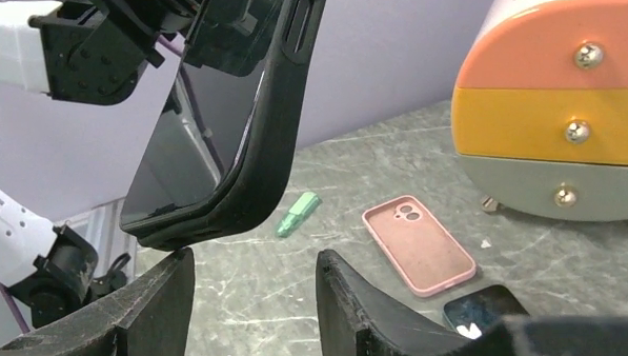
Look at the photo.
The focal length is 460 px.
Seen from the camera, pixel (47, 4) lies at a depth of 0.307 m.
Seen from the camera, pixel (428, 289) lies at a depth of 0.494 m.
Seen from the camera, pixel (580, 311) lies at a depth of 0.451 m.
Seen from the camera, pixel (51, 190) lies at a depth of 0.728 m.
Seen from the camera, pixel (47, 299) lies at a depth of 0.440 m.
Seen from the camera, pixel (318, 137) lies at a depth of 0.810 m.
